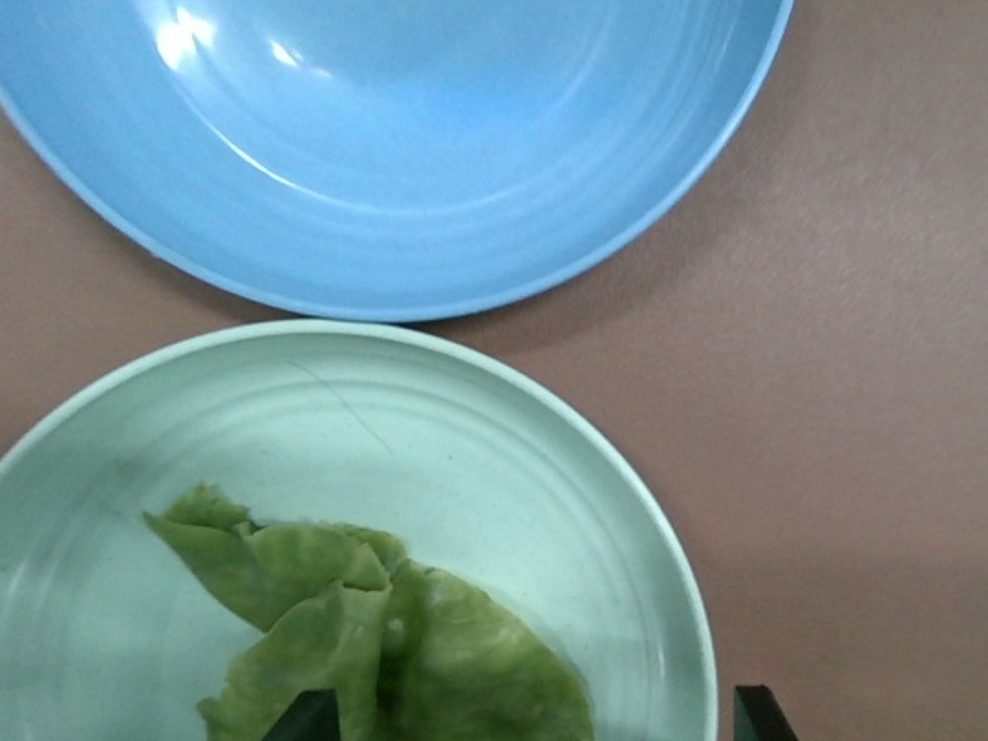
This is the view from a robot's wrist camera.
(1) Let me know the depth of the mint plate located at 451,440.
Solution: 19.0 centimeters
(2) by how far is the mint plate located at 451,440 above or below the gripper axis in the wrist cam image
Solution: 5.7 centimeters up
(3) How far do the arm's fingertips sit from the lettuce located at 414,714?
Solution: 4.3 centimeters
